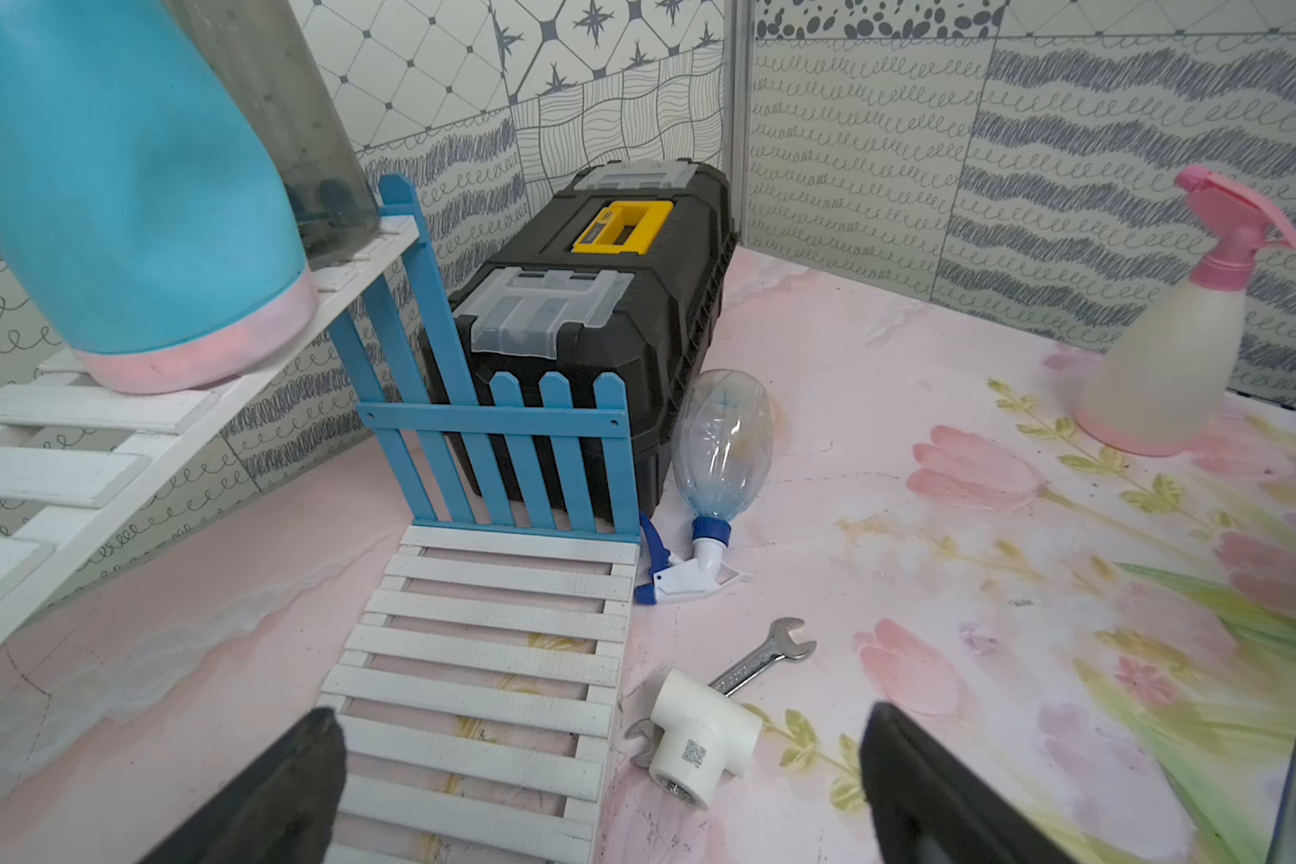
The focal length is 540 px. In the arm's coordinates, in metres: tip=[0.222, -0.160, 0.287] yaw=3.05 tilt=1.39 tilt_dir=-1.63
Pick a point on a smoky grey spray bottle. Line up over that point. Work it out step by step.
Smoky grey spray bottle: pixel (276, 87)
Spot straight below the gripper: below the picture
Gap right in the picture ≈ -0.125 m
Gap up in the picture ≈ 0.219 m
Picture right, in the arm's axes = (cos(yaw), sin(yaw)) = (cos(3.05), sin(3.05)) = (-0.996, 0.091)
Picture up, in the arm's axes = (-sin(yaw), cos(yaw)) = (-0.091, -0.996)
Move = gap right × picture right + gap up × picture up = -0.125 × (-0.996, 0.091) + 0.219 × (-0.091, -0.996) = (0.105, -0.229) m
Target = tip + move = (0.222, -0.160) + (0.105, -0.229) = (0.327, -0.389) m
Distance to move = √(0.105² + (-0.229)²) = 0.252 m
Lined up to begin with (within 0.02 m)? 0.252 ≥ 0.02, so no
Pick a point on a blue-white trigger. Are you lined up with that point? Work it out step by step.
Blue-white trigger: pixel (722, 435)
Spot straight below the gripper: below the picture
Gap right in the picture ≈ 0.070 m
Gap up in the picture ≈ 0.305 m
Picture right, in the arm's axes = (cos(yaw), sin(yaw)) = (cos(3.05), sin(3.05)) = (-0.996, 0.091)
Picture up, in the arm's axes = (-sin(yaw), cos(yaw)) = (-0.091, -0.996)
Move = gap right × picture right + gap up × picture up = 0.070 × (-0.996, 0.091) + 0.305 × (-0.091, -0.996) = (-0.097, -0.297) m
Target = tip + move = (0.222, -0.160) + (-0.097, -0.297) = (0.125, -0.457) m
Distance to move = √((-0.097)² + (-0.297)²) = 0.312 m
Lined up (within 0.02 m)? 0.312 ≥ 0.02, so no
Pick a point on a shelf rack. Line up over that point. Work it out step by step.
Shelf rack: pixel (492, 668)
Spot straight below the gripper: below the picture
Gap right in the picture ≈ -0.117 m
Gap up in the picture ≈ 0.162 m
Picture right, in the arm's axes = (cos(yaw), sin(yaw)) = (cos(3.05), sin(3.05)) = (-0.996, 0.091)
Picture up, in the arm's axes = (-sin(yaw), cos(yaw)) = (-0.091, -0.996)
Move = gap right × picture right + gap up × picture up = -0.117 × (-0.996, 0.091) + 0.162 × (-0.091, -0.996) = (0.102, -0.172) m
Target = tip + move = (0.222, -0.160) + (0.102, -0.172) = (0.324, -0.332) m
Distance to move = √(0.102² + (-0.172)²) = 0.200 m
Lined up to begin with (within 0.02 m)? 0.200 ≥ 0.02, so no
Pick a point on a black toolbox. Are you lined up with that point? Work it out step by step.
Black toolbox: pixel (592, 294)
Spot straight below the gripper: below the picture
Gap right in the picture ≈ -0.019 m
Gap up in the picture ≈ 0.346 m
Picture right, in the arm's axes = (cos(yaw), sin(yaw)) = (cos(3.05), sin(3.05)) = (-0.996, 0.091)
Picture up, in the arm's axes = (-sin(yaw), cos(yaw)) = (-0.091, -0.996)
Move = gap right × picture right + gap up × picture up = -0.019 × (-0.996, 0.091) + 0.346 × (-0.091, -0.996) = (-0.013, -0.346) m
Target = tip + move = (0.222, -0.160) + (-0.013, -0.346) = (0.209, -0.506) m
Distance to move = √((-0.013)² + (-0.346)²) = 0.346 m
Lined up (within 0.02 m)? 0.346 ≥ 0.02, so no
